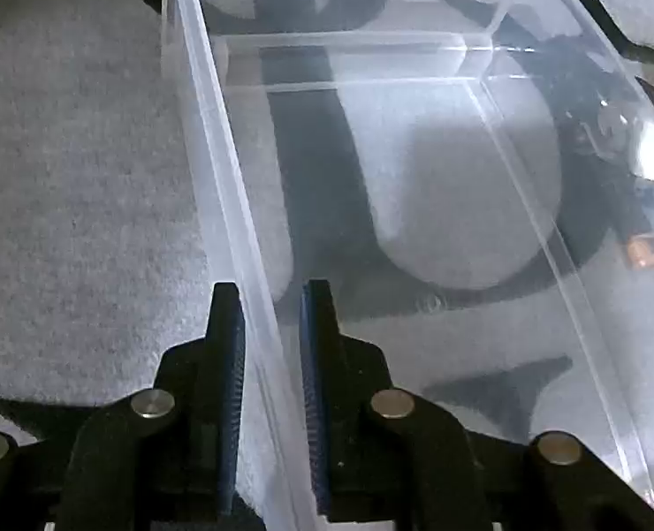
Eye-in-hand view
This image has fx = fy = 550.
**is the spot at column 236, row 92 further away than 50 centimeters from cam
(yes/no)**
No

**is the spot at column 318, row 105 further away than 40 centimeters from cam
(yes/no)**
No

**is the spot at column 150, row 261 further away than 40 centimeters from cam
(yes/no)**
No

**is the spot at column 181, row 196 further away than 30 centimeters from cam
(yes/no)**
No

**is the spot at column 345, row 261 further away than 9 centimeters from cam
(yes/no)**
Yes

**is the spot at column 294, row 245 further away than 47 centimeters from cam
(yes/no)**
No

